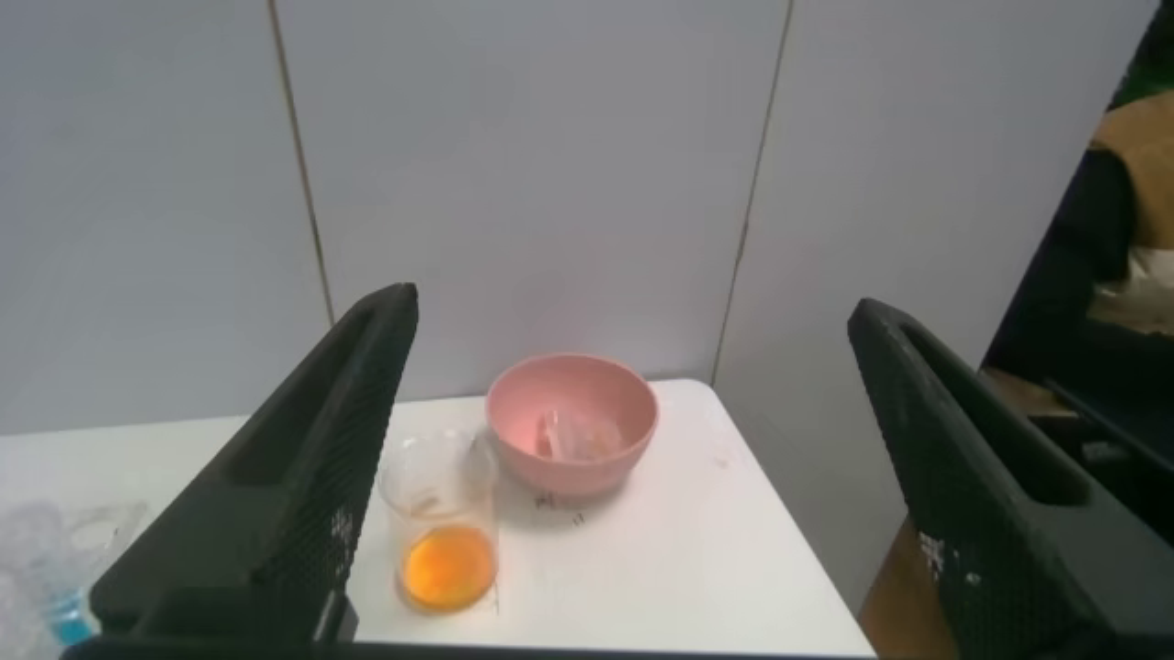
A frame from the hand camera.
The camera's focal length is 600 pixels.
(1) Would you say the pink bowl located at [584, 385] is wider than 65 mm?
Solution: Yes.
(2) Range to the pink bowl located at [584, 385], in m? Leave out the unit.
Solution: 0.569
